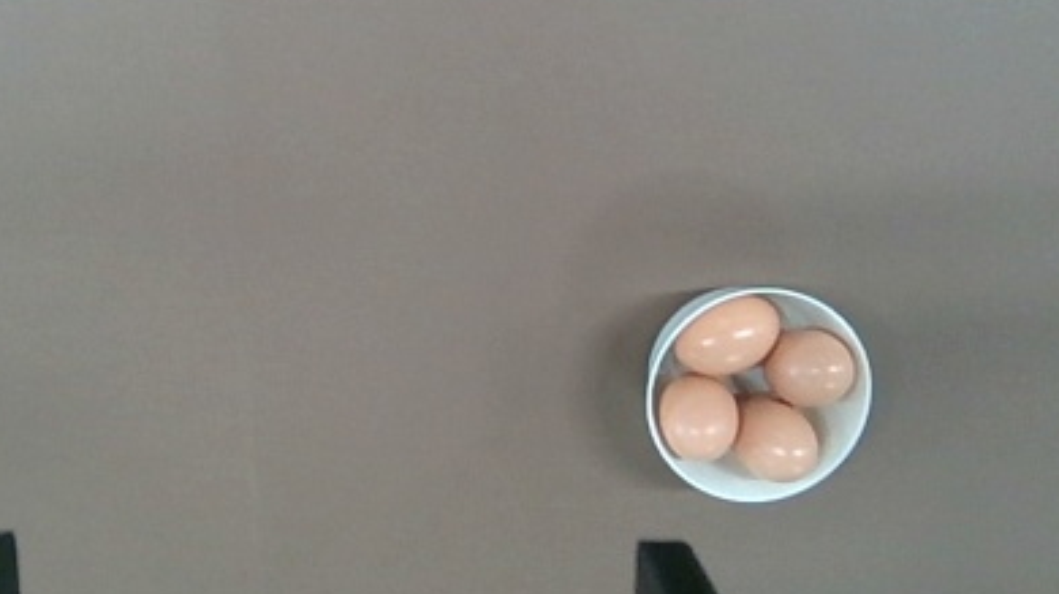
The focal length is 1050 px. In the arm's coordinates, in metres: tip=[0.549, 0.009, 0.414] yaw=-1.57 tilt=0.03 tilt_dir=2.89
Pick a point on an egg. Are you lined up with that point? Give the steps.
Egg: pixel (734, 332)
Spot straight below the gripper: (385, 177)
Gap right in the image ≈ 0.183 m
Gap up in the image ≈ -0.078 m
Image right, in the arm's axes = (cos(yaw), sin(yaw)) = (cos(-1.57), sin(-1.57)) = (0.001, -1.000)
Image up, in the arm's axes = (-sin(yaw), cos(yaw)) = (1.000, 0.001)
Move = gap right * image right + gap up * image up = 0.183 * (0.001, -1.000) + (-0.078) * (1.000, 0.001) = (-0.078, -0.183) m
Target = tip + move = (0.549, 0.009) + (-0.078, -0.183) = (0.471, -0.174) m
Length of the move = sqrt((-0.078)^2 + (-0.183)^2) = 0.199 m
Lined up (within 0.02 m)? 0.199 >= 0.02, so no
